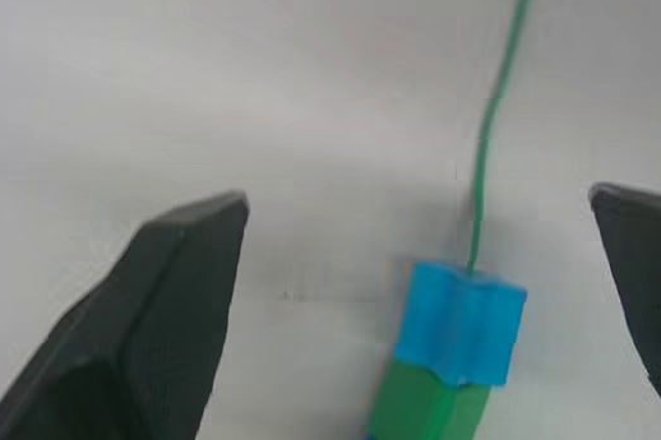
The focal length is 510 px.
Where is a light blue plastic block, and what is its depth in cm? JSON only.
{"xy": [461, 318], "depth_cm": 13.2}
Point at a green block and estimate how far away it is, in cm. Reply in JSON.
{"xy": [424, 421], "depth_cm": 13.4}
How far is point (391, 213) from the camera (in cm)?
16.8
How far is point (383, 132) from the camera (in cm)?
17.1
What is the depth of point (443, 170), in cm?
16.7
